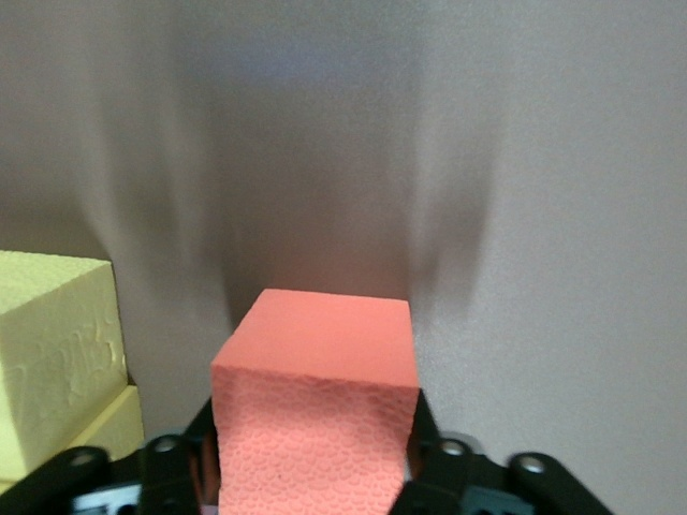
The distance between the lens and the orange block @ (317, 376) is 116 mm.
